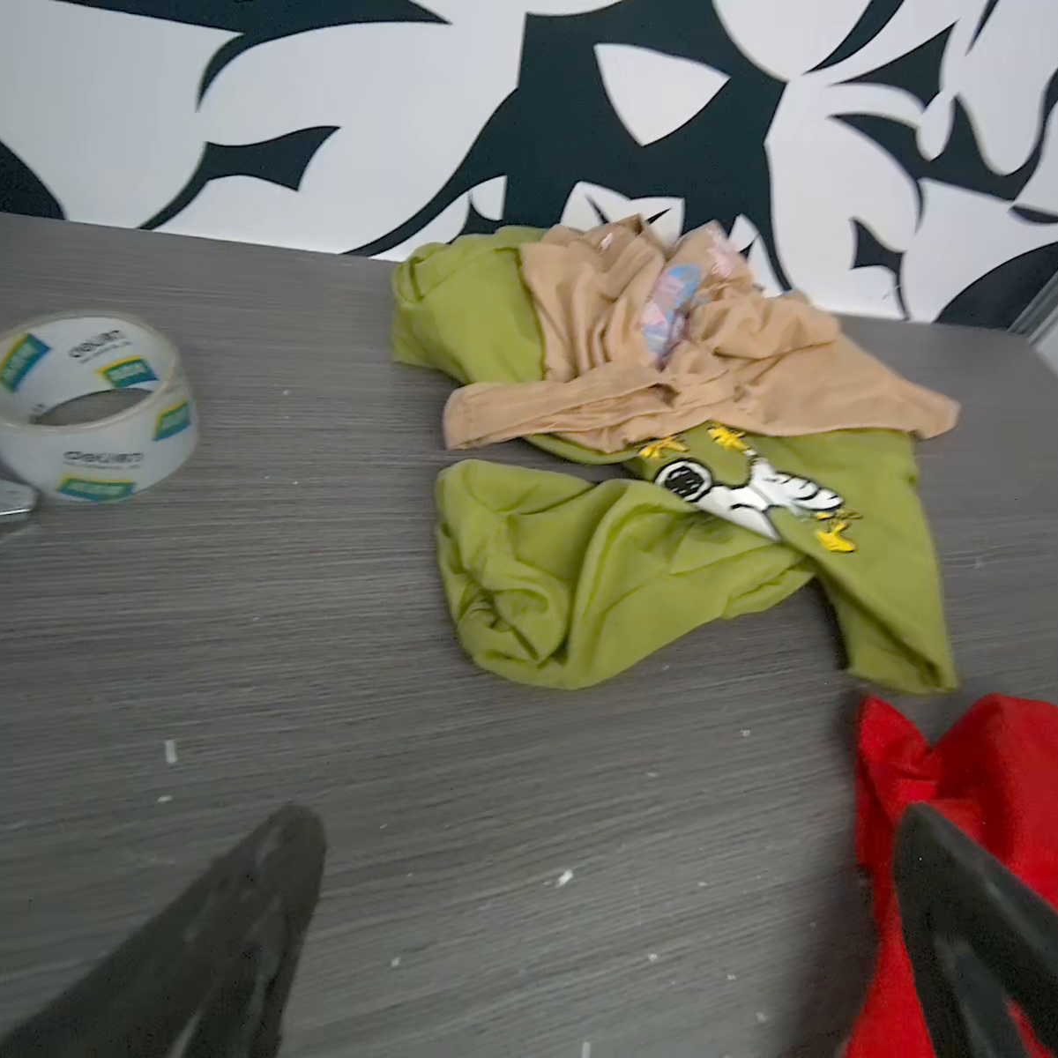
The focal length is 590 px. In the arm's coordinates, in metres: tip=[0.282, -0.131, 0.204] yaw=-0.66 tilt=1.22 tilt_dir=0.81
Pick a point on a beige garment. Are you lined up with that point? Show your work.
Beige garment: at (763, 368)
Spot straight below the gripper: (466, 992)
Gap right in the picture ≈ 0.181 m
Gap up in the picture ≈ 0.376 m
Picture right, in the arm's axes = (cos(yaw), sin(yaw)) = (cos(-0.66), sin(-0.66)) = (0.790, -0.613)
Picture up, in the arm's axes = (-sin(yaw), cos(yaw)) = (0.613, 0.790)
Move = gap right · picture right + gap up · picture up = 0.181 · (0.790, -0.613) + 0.376 · (0.613, 0.790) = (0.373, 0.186) m
New position = tip + move = (0.282, -0.131) + (0.373, 0.186) = (0.655, 0.055) m
Distance to move = √(0.373² + 0.186²) = 0.417 m
Lined up (within 0.02 m)? 0.417 ≥ 0.02, so no
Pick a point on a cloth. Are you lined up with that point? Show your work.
Cloth: at (1021, 777)
Spot straight below the gripper: (466, 992)
Gap right in the picture ≈ 0.251 m
Gap up in the picture ≈ 0.076 m
Picture right, in the arm's axes = (cos(yaw), sin(yaw)) = (cos(-0.66), sin(-0.66)) = (0.790, -0.613)
Picture up, in the arm's axes = (-sin(yaw), cos(yaw)) = (0.613, 0.790)
Move = gap right · picture right + gap up · picture up = 0.251 · (0.790, -0.613) + 0.076 · (0.613, 0.790) = (0.245, -0.094) m
New position = tip + move = (0.282, -0.131) + (0.245, -0.094) = (0.527, -0.225) m
Distance to move = √(0.245² + (-0.094)²) = 0.262 m
Lined up (within 0.02 m)? 0.262 ≥ 0.02, so no
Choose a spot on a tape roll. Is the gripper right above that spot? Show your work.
Tape roll: at (63, 358)
Spot straight below the gripper: (466, 992)
Gap right in the picture ≈ -0.257 m
Gap up in the picture ≈ 0.249 m
Picture right, in the arm's axes = (cos(yaw), sin(yaw)) = (cos(-0.66), sin(-0.66)) = (0.790, -0.613)
Picture up, in the arm's axes = (-sin(yaw), cos(yaw)) = (0.613, 0.790)
Move = gap right · picture right + gap up · picture up = -0.257 · (0.790, -0.613) + 0.249 · (0.613, 0.790) = (-0.050, 0.354) m
New position = tip + move = (0.282, -0.131) + (-0.050, 0.354) = (0.232, 0.223) m
Distance to move = √((-0.050)² + 0.354²) = 0.358 m
Lined up (within 0.02 m)? 0.358 ≥ 0.02, so no
